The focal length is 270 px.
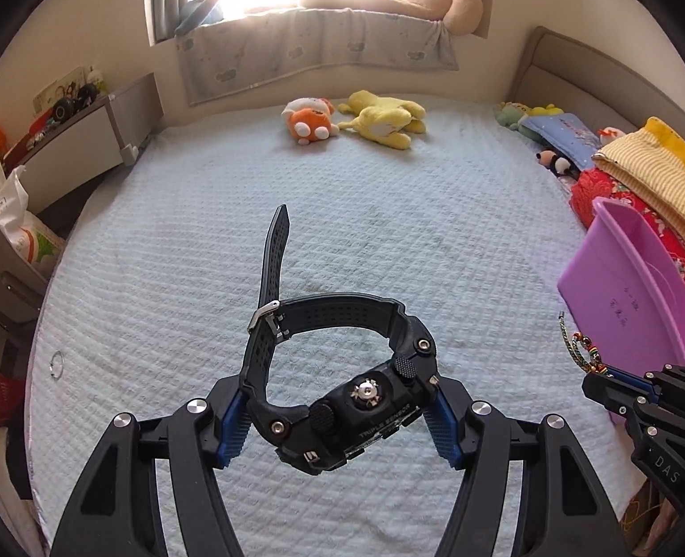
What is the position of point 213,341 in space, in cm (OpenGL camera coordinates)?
(-16.5, -8.0, -31.4)

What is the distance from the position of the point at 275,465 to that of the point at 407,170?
1.957 ft

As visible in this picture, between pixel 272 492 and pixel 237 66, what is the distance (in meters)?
1.161

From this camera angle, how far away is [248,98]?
833mm

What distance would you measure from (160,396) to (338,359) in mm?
233

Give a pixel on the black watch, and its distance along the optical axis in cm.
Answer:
(362,405), 6.5 cm

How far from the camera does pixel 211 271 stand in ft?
1.249

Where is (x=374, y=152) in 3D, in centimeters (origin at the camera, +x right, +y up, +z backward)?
(7.8, 30.7, -61.5)

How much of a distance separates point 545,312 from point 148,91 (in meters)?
1.245

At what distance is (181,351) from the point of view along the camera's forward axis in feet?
0.987

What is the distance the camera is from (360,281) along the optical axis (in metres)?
0.380

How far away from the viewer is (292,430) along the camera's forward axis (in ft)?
0.214

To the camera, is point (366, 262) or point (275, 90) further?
point (275, 90)

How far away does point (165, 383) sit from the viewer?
10.72 inches

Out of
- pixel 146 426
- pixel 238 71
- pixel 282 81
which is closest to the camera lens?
pixel 146 426

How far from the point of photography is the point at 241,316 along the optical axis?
339 millimetres

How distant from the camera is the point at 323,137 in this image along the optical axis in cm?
61.6

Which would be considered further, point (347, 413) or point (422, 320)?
point (422, 320)
